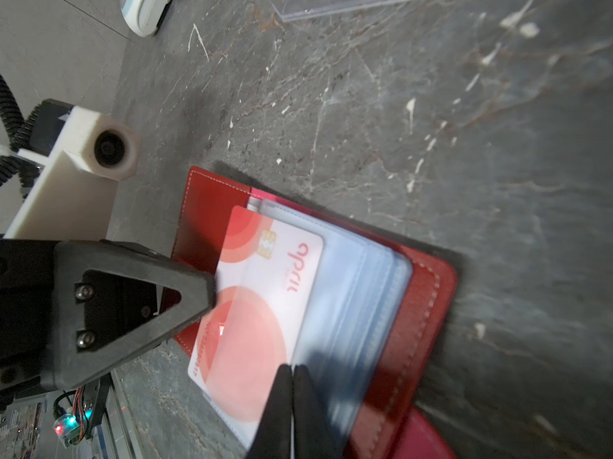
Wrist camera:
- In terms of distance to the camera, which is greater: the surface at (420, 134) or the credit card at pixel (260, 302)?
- the credit card at pixel (260, 302)
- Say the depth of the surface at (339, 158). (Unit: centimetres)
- 10.9 cm
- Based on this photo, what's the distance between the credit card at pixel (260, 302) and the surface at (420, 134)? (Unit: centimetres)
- 8.5 cm
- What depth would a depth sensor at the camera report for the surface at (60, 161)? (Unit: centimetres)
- 12.8 cm
